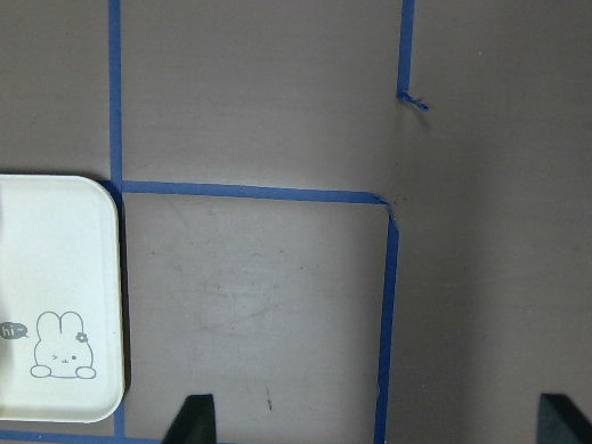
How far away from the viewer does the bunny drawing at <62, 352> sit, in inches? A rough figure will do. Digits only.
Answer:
19
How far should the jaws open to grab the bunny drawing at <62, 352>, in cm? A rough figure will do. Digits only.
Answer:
5
